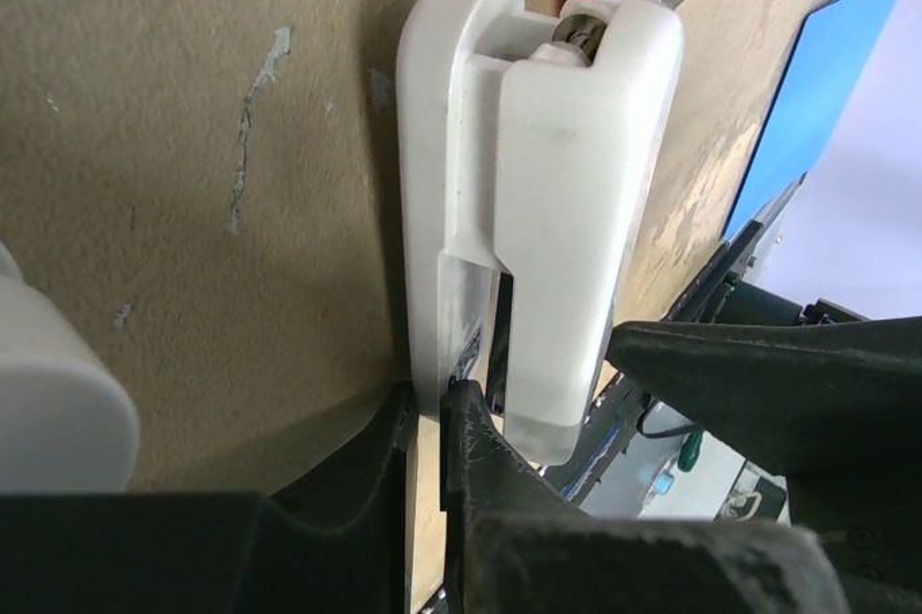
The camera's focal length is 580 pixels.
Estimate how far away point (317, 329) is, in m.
0.11
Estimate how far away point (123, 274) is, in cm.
7.7
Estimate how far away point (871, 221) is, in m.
0.63
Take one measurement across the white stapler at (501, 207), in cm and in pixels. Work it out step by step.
Actual size ≈ 3.7 cm
Edges: (402, 182), (632, 241)
Size in the image = sqrt((632 - 402)^2 + (241 - 182)^2) = 237 px
